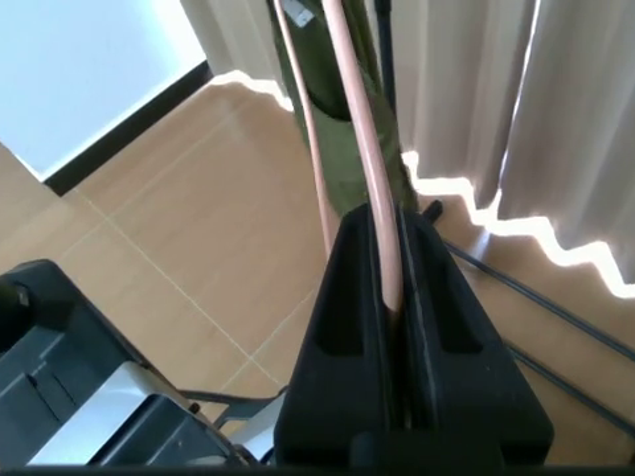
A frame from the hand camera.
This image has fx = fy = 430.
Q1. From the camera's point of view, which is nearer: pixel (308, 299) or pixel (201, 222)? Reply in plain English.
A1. The nearer one is pixel (308, 299).

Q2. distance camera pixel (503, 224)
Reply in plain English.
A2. Somewhere near 45.9 in.

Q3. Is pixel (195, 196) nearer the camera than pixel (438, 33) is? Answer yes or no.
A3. No.

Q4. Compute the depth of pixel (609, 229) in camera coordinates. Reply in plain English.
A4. The camera is 40.0 in from pixel (609, 229).

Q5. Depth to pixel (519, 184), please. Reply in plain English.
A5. I'd estimate 42.4 in.

